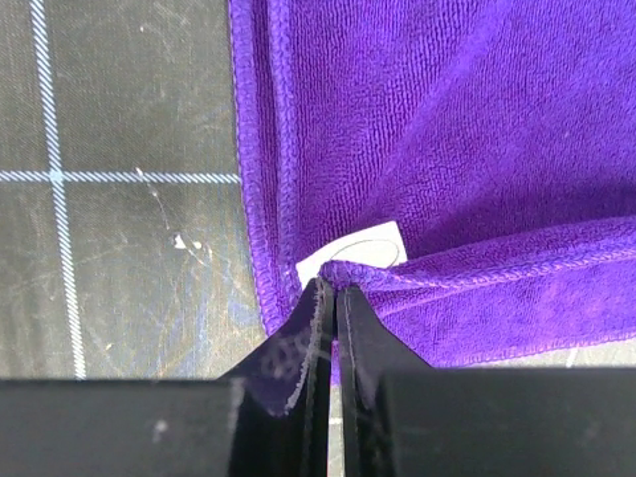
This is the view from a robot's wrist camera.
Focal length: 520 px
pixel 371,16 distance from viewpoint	0.151 metres
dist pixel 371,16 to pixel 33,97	0.098 metres
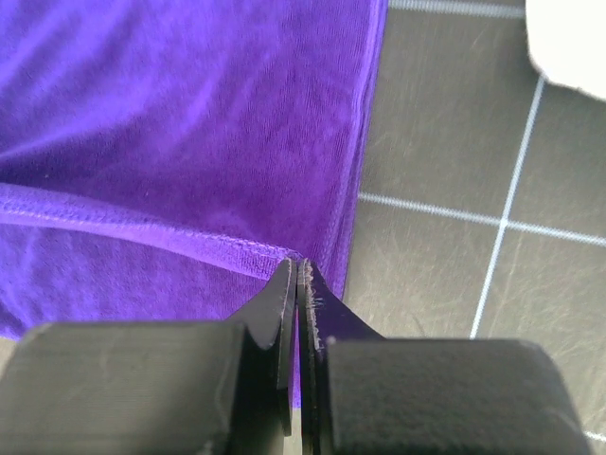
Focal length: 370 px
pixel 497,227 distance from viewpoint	0.205 metres
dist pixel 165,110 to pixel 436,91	0.162 metres
